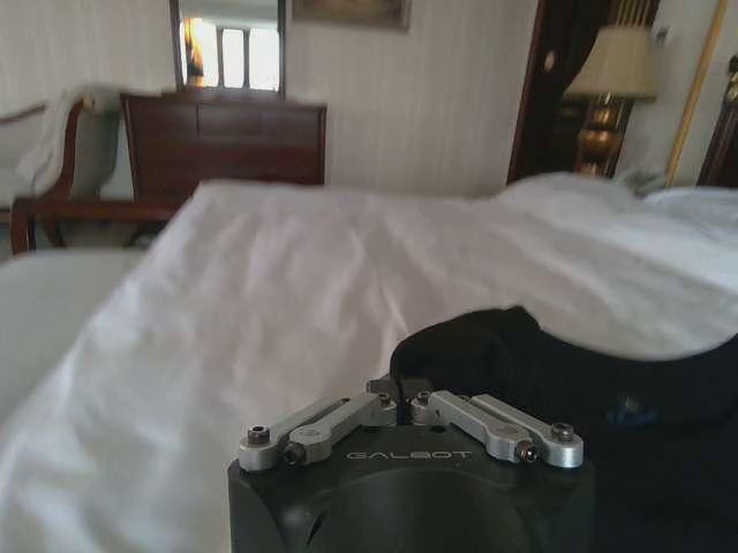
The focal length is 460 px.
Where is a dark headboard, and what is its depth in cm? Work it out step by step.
Location: (188, 137)
Endpoints: (129, 146), (324, 137)
Size in the image = sqrt((324 - 129)^2 + (146 - 137)^2) = 195 px
Real size: about 112.2 cm
Distance = focal length * real size / size in the image = 460 * 112.2 / 195 = 264.7 cm
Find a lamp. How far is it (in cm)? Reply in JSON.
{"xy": [616, 75], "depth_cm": 210.4}
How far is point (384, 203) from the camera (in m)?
1.31
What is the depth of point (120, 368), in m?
0.48
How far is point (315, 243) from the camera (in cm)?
90.7
